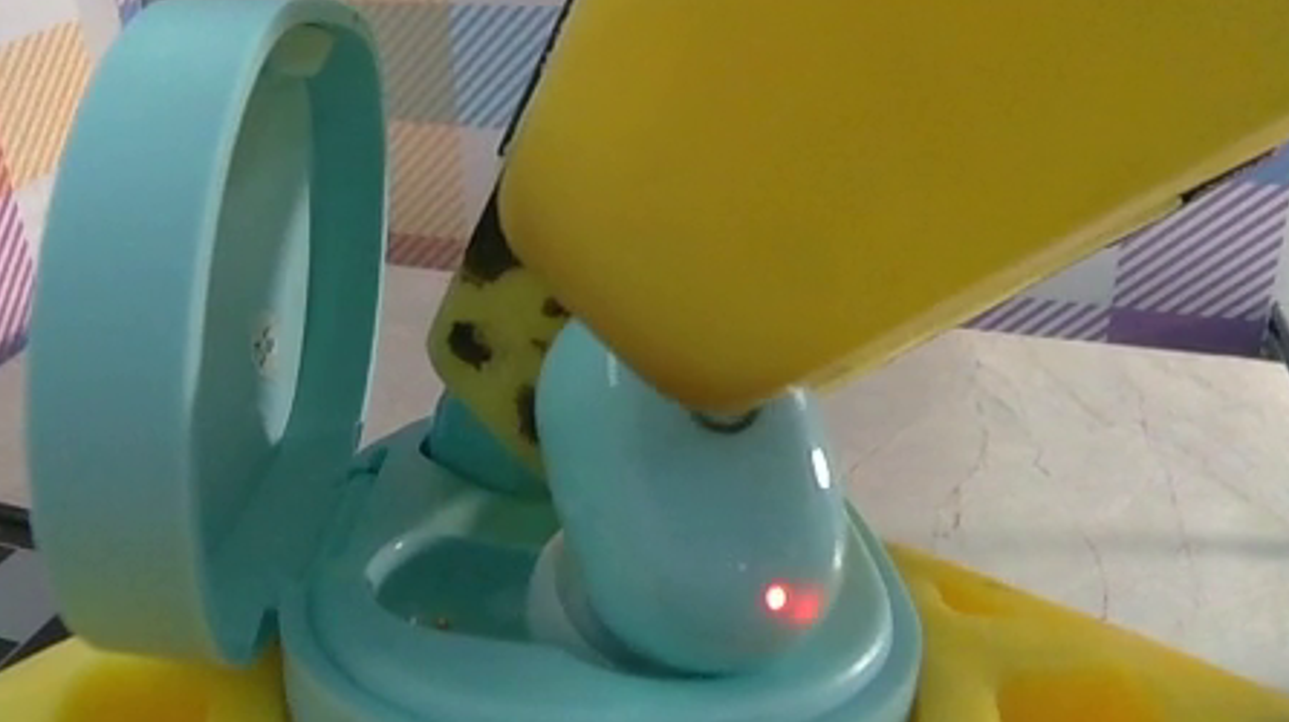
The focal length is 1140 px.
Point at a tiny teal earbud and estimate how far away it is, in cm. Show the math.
Position in the image: (697, 558)
Edges: (548, 475), (840, 567)
Apparent span = sqrt((840 - 548)^2 + (567 - 475)^2) = 306 px
Real span ≈ 1.7 cm
Distance from the camera = focal length * real span / apparent span = 1140 * 1.7 / 306 = 6.3 cm
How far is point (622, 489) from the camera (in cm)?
6.1
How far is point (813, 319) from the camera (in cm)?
4.7
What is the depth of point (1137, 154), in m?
0.041
